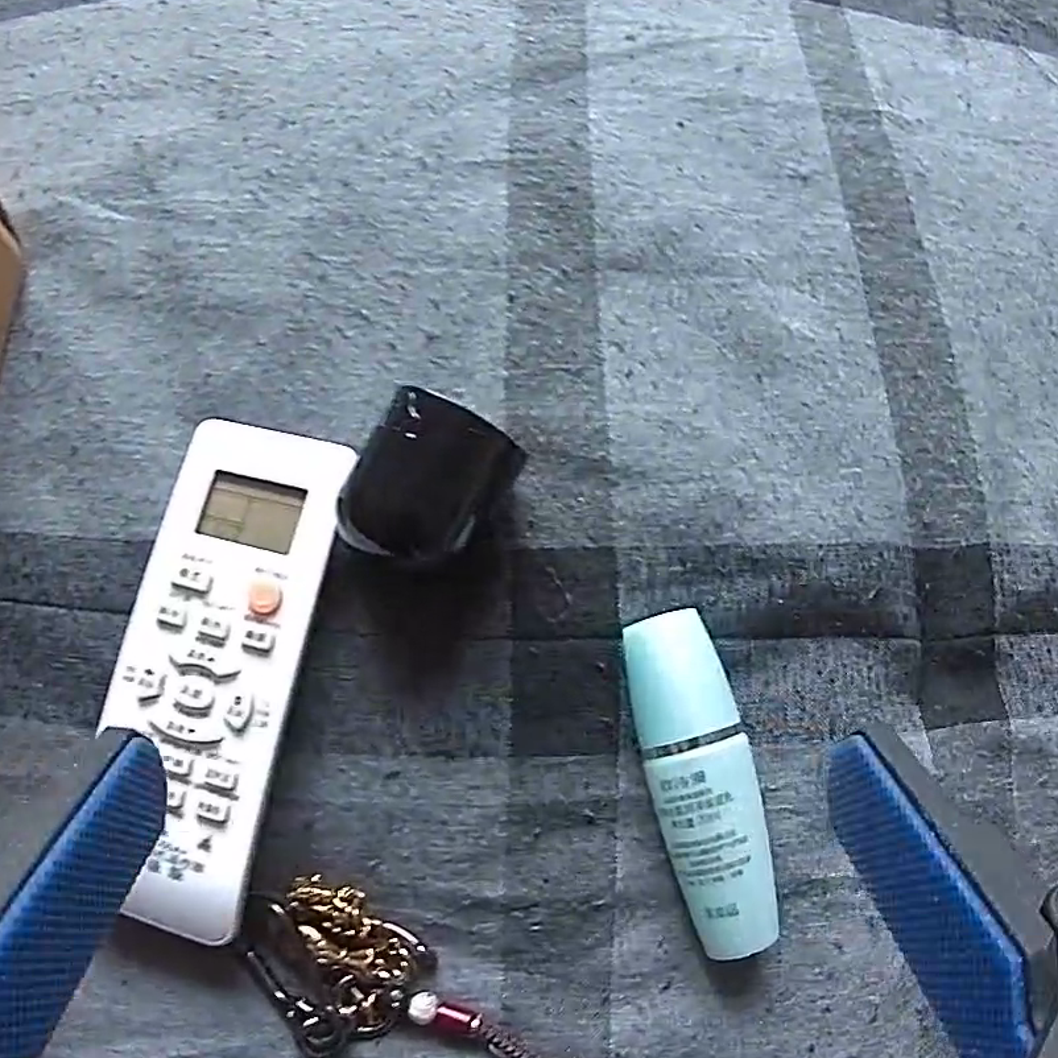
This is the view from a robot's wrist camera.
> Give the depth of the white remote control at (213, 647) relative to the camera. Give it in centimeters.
The white remote control at (213, 647) sits about 18.9cm away.
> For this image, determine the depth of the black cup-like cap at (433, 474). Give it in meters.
0.186m.
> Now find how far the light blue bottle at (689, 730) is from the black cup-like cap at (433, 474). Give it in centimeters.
My estimate is 8.4cm.
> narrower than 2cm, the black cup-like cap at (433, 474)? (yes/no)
No
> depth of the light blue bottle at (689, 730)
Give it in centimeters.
It's about 18.1cm away.
